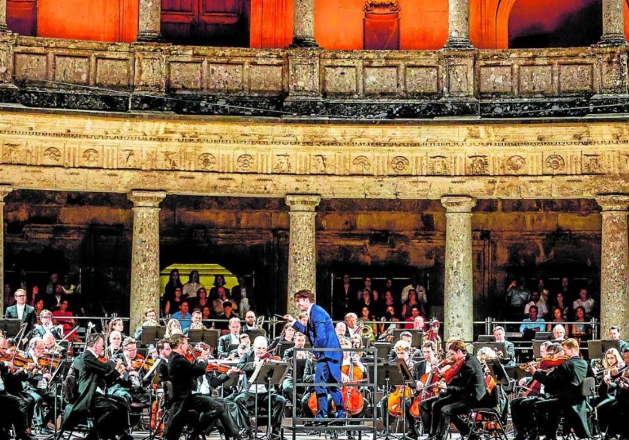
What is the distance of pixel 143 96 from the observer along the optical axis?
2435cm

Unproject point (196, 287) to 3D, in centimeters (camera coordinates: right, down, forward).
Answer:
(-222, 127, 2627)

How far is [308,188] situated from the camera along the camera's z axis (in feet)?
81.6

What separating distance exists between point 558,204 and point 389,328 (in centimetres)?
634

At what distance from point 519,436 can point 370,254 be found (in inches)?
410

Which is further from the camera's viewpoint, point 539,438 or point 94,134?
point 94,134

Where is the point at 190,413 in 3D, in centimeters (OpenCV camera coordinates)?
(-152, 238, 1709)

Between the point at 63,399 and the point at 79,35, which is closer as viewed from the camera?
the point at 63,399

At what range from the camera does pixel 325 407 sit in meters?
18.5

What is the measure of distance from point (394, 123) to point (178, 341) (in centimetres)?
857

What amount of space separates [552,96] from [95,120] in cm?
814

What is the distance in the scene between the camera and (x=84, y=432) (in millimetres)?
18168

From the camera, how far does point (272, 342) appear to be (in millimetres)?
19957

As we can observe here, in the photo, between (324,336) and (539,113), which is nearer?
(324,336)

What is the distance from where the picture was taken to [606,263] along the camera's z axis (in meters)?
24.4

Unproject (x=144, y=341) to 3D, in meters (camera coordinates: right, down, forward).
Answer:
(-2.55, 1.82, 20.84)

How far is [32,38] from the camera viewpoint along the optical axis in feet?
80.2

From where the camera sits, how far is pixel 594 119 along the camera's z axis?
24173 millimetres

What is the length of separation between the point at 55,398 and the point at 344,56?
9.83 metres

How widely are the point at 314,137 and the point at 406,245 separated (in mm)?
4561

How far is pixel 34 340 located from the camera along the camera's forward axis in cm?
1856
